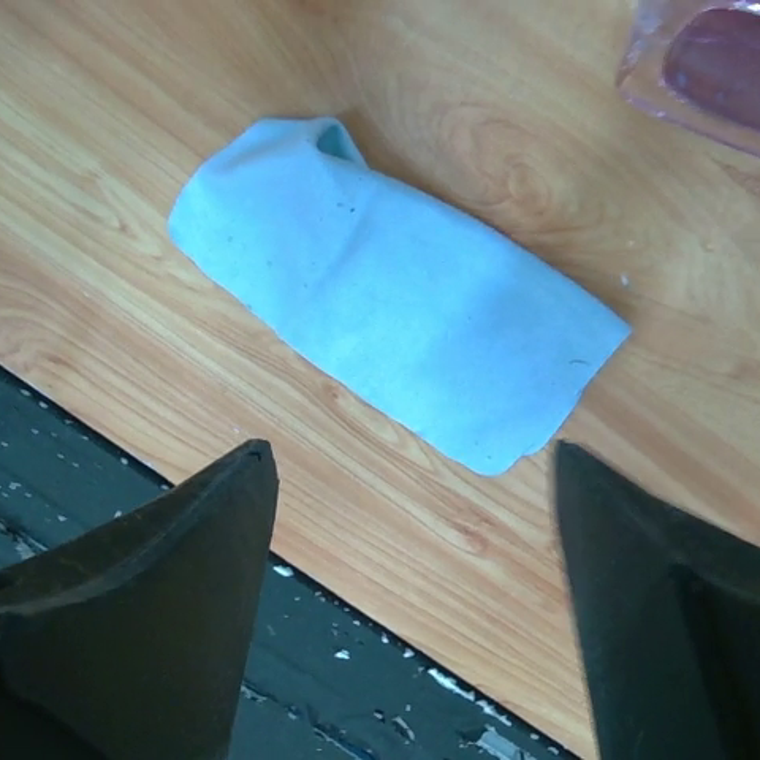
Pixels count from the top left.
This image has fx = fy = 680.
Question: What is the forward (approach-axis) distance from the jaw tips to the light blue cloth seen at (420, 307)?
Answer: About 6.8 cm.

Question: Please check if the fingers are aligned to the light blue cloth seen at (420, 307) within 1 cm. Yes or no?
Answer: No.

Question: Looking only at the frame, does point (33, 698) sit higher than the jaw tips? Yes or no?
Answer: No.

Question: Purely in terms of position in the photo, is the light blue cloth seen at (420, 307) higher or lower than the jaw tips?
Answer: Higher.

